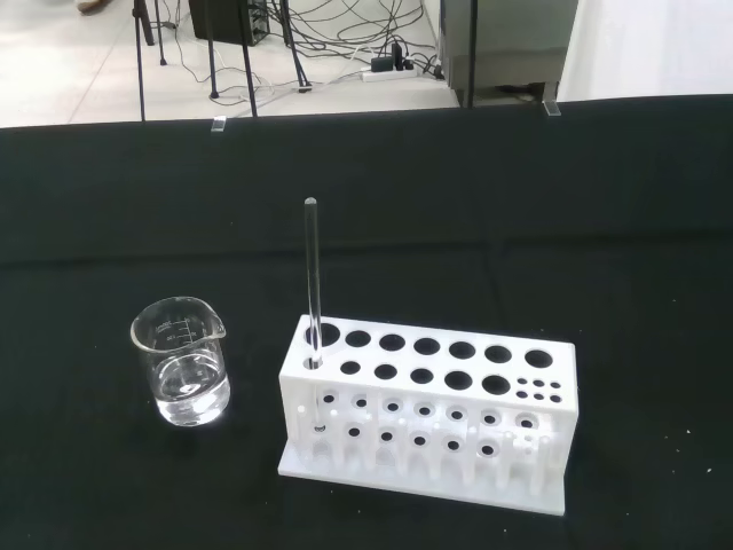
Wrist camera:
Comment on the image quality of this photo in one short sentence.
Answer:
The photo is bright enough to make things out, but fine details look somewhat soft.
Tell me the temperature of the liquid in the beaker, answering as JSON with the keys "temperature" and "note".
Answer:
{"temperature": null, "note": "The liquid's temperature can't be told from the photo."}
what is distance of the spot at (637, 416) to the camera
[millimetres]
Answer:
618 millimeters
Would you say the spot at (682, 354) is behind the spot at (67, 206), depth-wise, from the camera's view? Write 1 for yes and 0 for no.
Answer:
0
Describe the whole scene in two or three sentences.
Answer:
A glass beaker partly filled with clear liquid stands beside a white plastic test tube rack on a black surface, with a thin glass rod or tube upright in the rack. Behind the black surface is a light floor with tangled cables, a power strip and some thin dark stand legs.
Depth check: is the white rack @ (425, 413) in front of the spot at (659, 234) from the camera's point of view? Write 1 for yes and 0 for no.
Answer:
1
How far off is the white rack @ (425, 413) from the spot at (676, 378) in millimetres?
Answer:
255 millimeters
